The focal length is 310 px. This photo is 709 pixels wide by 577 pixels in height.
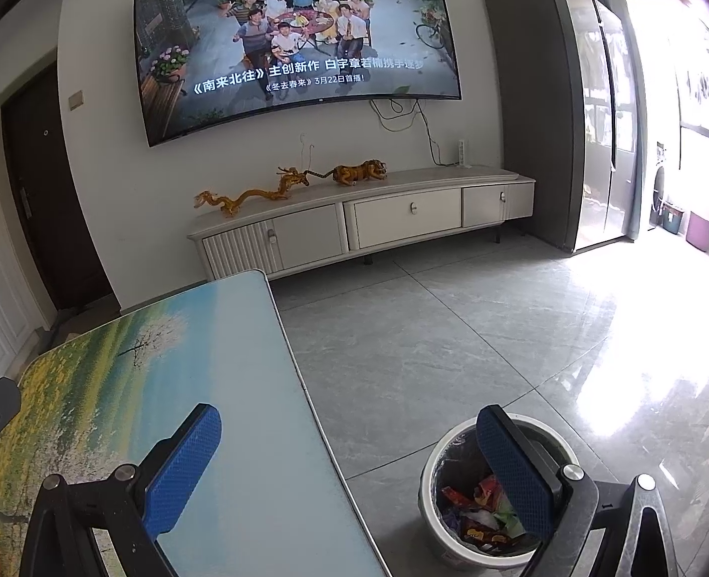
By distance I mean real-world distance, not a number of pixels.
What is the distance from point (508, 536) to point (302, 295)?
1.181 meters

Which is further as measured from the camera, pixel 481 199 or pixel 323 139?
pixel 481 199

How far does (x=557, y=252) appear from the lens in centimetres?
151.1

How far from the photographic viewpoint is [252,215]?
112.9 centimetres

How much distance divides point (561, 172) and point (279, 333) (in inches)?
68.76

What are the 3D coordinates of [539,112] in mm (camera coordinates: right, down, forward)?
(1052, -1043, 1313)

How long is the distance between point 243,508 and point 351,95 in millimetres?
1493

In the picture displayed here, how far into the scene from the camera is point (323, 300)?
1290 millimetres

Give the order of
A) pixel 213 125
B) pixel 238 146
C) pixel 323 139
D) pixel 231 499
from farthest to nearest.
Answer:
1. pixel 323 139
2. pixel 238 146
3. pixel 213 125
4. pixel 231 499

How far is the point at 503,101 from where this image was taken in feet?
5.054

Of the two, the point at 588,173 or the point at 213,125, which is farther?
the point at 588,173

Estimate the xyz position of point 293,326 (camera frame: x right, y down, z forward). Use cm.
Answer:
(-23.3, 14.4, 115.7)

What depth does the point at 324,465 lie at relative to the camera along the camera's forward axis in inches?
7.82

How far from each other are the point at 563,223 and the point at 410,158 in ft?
3.116

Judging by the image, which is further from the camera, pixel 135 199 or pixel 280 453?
pixel 135 199

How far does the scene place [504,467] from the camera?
0.245 feet

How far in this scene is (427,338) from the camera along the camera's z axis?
1009 millimetres

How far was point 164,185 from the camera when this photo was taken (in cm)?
116.6

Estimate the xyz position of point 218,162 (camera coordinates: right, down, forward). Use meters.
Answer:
(-0.605, -0.584, 1.210)

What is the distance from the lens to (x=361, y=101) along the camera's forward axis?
133.7 centimetres

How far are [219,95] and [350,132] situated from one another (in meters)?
0.647

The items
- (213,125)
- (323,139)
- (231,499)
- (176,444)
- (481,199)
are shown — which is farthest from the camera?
(481,199)

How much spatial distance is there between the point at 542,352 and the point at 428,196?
0.850m
